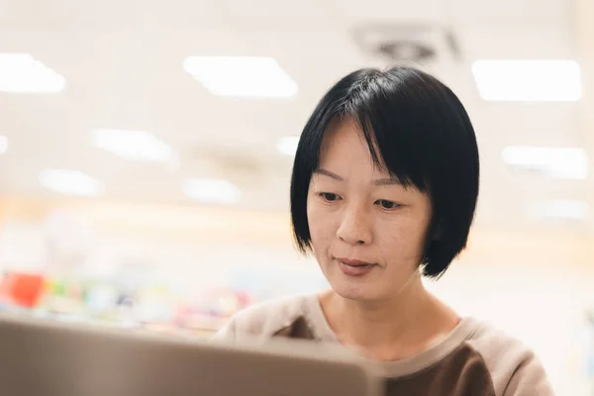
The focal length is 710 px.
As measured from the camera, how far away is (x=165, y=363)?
0.42 meters

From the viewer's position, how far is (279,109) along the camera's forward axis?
437 centimetres

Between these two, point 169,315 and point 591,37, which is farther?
point 169,315

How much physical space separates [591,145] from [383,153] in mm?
3865

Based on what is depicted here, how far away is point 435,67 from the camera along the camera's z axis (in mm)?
3393

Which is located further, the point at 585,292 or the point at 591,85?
the point at 585,292

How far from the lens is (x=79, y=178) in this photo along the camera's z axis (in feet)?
24.8

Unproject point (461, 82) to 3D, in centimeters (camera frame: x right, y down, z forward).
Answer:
(83, -58, 355)

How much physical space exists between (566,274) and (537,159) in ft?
10.9

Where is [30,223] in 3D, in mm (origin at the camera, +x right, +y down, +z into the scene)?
(-3517, 333, 9336)

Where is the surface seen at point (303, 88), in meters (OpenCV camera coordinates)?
(0.04, -0.61, 3.93)

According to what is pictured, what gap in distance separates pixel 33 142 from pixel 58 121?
0.85 m

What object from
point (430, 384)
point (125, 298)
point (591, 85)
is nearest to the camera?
point (430, 384)

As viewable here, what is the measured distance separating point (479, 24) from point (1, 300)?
2.34m

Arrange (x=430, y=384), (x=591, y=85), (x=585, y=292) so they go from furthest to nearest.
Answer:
(x=585, y=292) > (x=591, y=85) > (x=430, y=384)

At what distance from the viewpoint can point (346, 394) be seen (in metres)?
0.39

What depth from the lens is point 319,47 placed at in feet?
10.9

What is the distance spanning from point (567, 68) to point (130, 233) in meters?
6.70

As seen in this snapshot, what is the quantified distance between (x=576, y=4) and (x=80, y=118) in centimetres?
362

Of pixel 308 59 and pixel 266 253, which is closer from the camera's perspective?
pixel 308 59

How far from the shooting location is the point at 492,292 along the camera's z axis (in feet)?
25.3

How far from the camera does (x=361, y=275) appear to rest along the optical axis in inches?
29.3

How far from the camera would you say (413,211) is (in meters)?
0.75
